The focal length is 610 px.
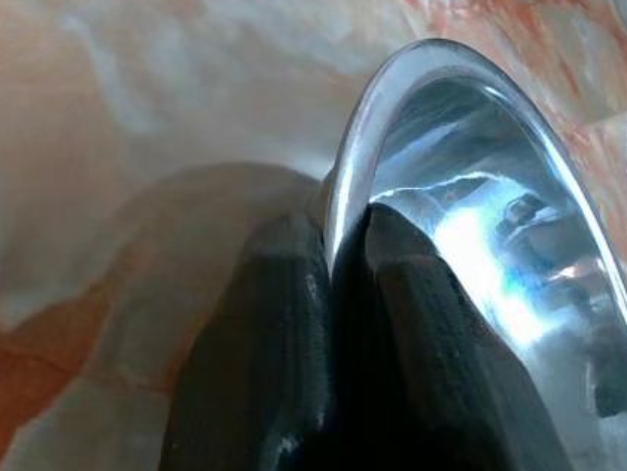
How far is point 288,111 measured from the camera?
163 millimetres

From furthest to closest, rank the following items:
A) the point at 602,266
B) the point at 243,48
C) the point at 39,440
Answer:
the point at 602,266 → the point at 243,48 → the point at 39,440

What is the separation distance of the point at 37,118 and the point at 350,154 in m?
0.06

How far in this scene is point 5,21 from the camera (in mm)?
111

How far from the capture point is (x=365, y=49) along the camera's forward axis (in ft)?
0.65

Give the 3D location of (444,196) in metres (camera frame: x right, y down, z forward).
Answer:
(0.038, -0.012, 0.178)

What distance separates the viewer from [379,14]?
215mm

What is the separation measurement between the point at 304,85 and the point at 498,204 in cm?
6.9

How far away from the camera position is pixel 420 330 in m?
0.07

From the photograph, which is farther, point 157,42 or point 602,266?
point 602,266

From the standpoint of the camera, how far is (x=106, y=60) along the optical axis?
0.13 meters

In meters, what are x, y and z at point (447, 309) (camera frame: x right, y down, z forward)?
(0.015, 0.008, 0.069)

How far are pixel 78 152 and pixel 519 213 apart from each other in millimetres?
134

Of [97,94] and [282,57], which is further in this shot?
[282,57]

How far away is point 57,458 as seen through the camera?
9.7cm

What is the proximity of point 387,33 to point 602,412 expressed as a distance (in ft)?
0.47

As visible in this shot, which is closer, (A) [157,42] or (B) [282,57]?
(A) [157,42]

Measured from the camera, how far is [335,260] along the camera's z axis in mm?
91

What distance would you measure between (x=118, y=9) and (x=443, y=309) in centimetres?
10.4

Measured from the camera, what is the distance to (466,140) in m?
0.17

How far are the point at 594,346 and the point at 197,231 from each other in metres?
0.14

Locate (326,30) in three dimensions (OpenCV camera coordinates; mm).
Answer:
(4, -65, 187)

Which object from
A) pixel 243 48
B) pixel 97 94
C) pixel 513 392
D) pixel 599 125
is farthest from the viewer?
pixel 599 125
